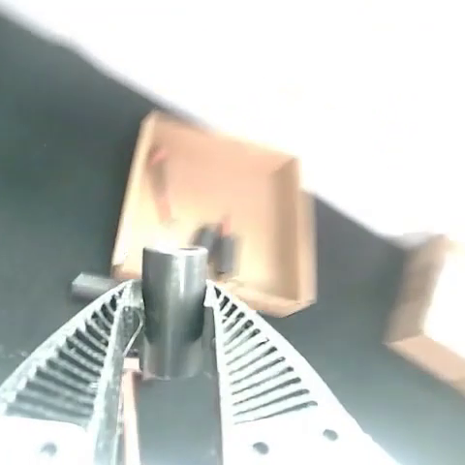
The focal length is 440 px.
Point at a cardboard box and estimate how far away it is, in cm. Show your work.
Position in the image: (441, 329)
Opposite edges: (440, 236), (440, 378)
Apparent size = 378 − 236 = 142 px
Actual size ≈ 13.3 cm
Distance from the camera = focal length × actual size / apparent size = 440 × 13.3 / 142 = 41.2 cm
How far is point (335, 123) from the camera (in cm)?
39.5
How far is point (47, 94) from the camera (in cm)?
47.1
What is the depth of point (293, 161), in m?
0.446
